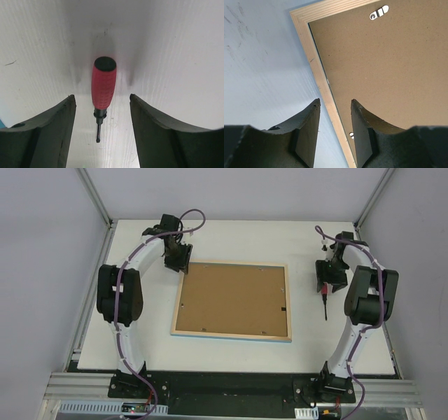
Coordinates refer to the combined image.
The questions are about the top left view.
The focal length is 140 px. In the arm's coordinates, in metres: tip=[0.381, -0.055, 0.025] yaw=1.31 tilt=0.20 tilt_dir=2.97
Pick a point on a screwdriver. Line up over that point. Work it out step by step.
Screwdriver: at (104, 86)
Where the gripper would land: (102, 94)
Error right in the image ~ 0.002 m
Error up in the image ~ 0.019 m
Image right, in the arm's axes = (cos(yaw), sin(yaw)) = (cos(1.31), sin(1.31)) = (0.258, 0.966)
Image up, in the arm's axes = (-sin(yaw), cos(yaw)) = (-0.966, 0.258)
Move = error right * image right + error up * image up = 0.002 * (0.258, 0.966) + 0.019 * (-0.966, 0.258) = (-0.018, 0.007) m
New position = tip + move = (0.381, -0.055) + (-0.018, 0.007) = (0.363, -0.048) m
Distance to move = sqrt((-0.018)**2 + 0.007**2) = 0.019 m
Lined up before the move (within 0.02 m)? 0.019 < 0.02, so yes
